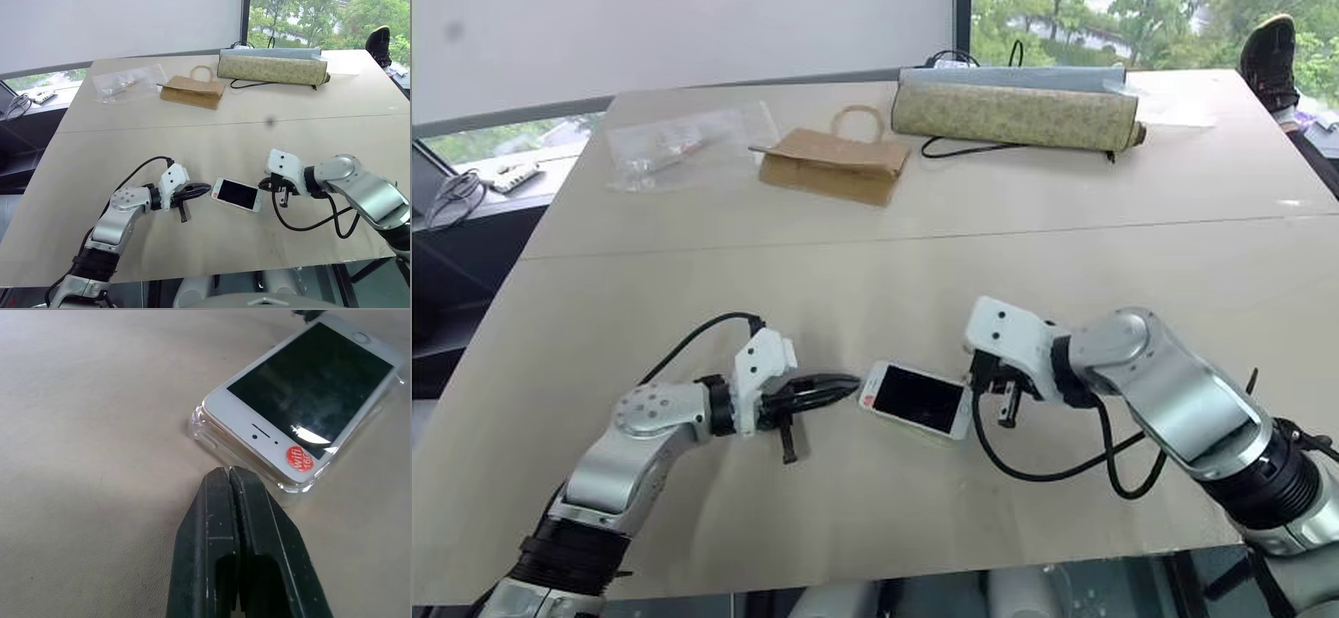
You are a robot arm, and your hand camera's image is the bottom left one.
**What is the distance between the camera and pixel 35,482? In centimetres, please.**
I'd say 9.6 cm.

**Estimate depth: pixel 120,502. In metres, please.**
Looks like 0.096 m.

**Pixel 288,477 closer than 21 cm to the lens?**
yes

